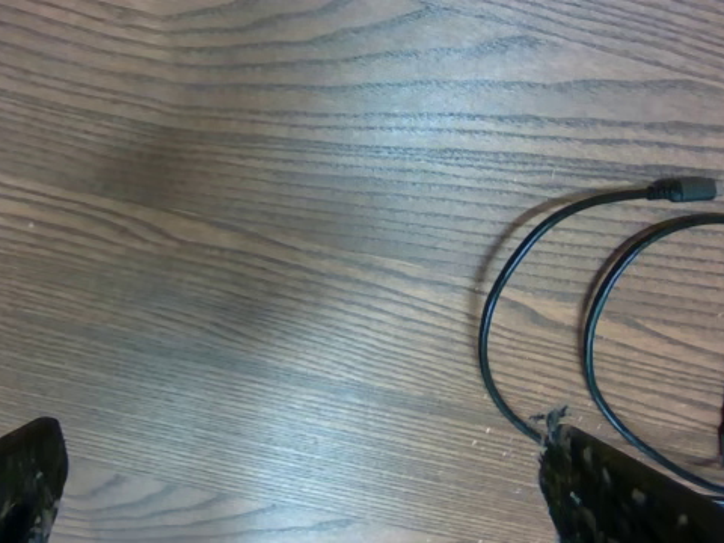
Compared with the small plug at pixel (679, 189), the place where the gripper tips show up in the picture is lower.
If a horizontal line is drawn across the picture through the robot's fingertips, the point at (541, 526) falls below it.
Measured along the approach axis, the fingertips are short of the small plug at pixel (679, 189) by 6.6in.
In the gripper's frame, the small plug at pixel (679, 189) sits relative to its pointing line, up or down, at 0.1in up.
